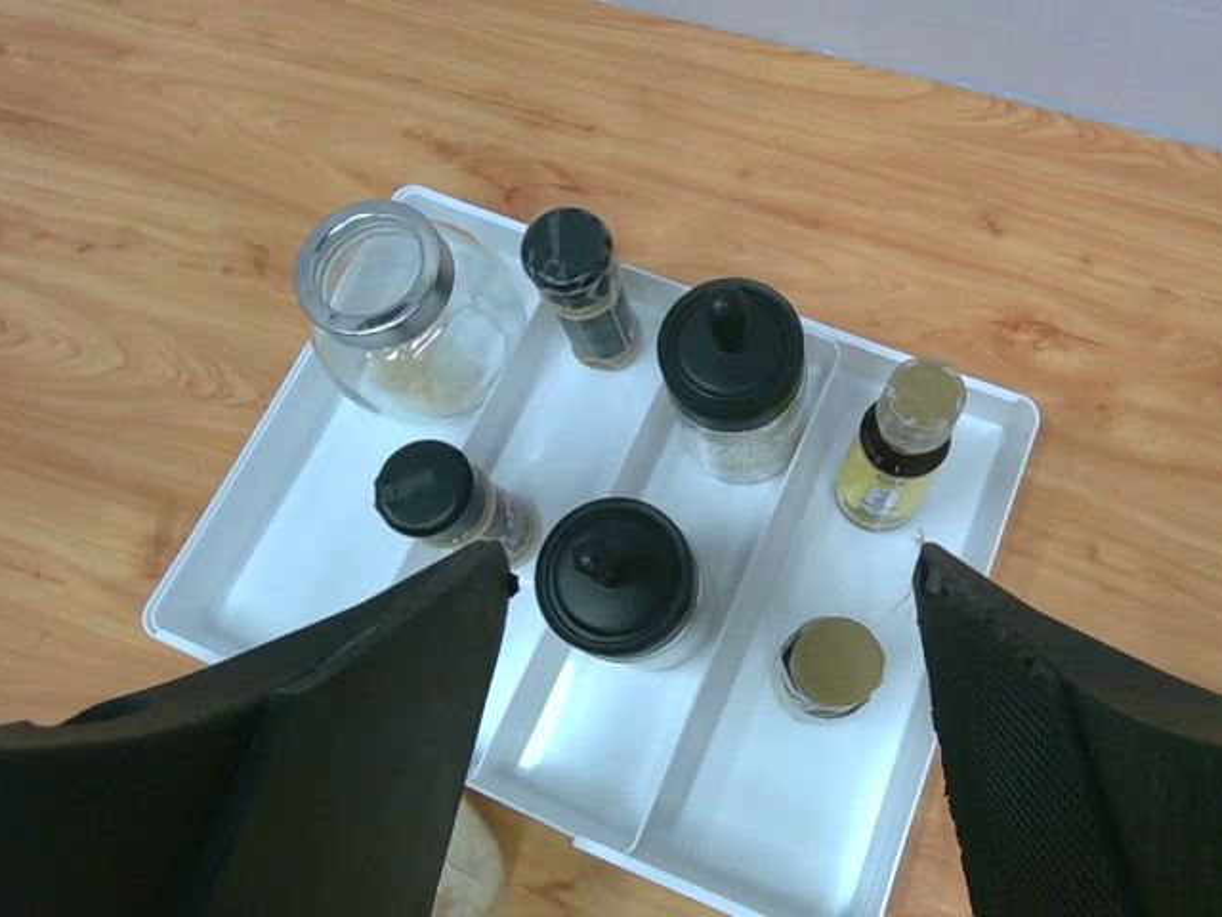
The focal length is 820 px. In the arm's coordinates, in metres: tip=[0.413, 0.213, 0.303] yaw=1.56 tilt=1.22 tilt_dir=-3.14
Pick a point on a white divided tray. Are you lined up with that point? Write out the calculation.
White divided tray: pixel (745, 803)
Going straight down, the gripper lands at: (752, 683)
Gap right in the picture ≈ -0.003 m
Gap up in the picture ≈ -0.055 m
Picture right, in the arm's axes = (cos(yaw), sin(yaw)) = (cos(1.56), sin(1.56)) = (0.011, 1.000)
Picture up, in the arm's axes = (-sin(yaw), cos(yaw)) = (-1.000, 0.011)
Move = gap right · picture right + gap up · picture up = -0.003 · (0.011, 1.000) + (-0.055) · (-1.000, 0.011) = (0.055, -0.004) m
Goal = tip + move = (0.413, 0.213) + (0.055, -0.004) = (0.468, 0.209) m
Length of the move = √(0.055² + (-0.004)²) = 0.055 m
Lined up (within 0.02 m)? 0.055 ≥ 0.02, so no
